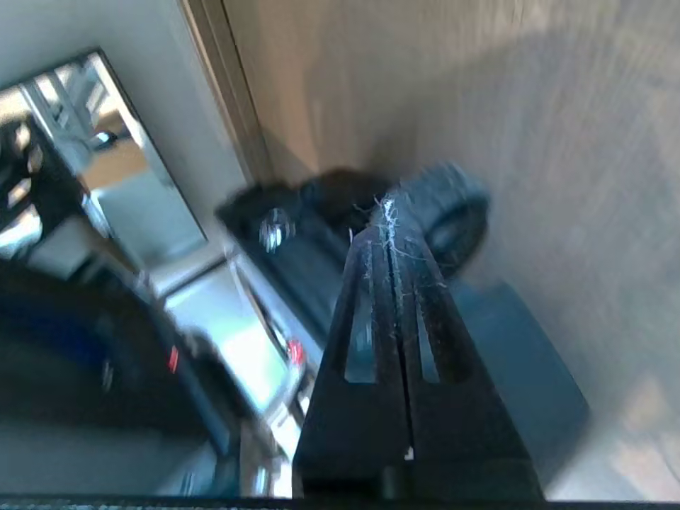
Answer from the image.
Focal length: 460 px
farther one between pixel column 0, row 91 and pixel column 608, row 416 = pixel column 0, row 91
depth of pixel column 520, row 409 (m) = 0.430
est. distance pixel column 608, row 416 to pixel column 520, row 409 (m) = 0.126
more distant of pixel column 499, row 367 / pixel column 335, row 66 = pixel column 335, row 66
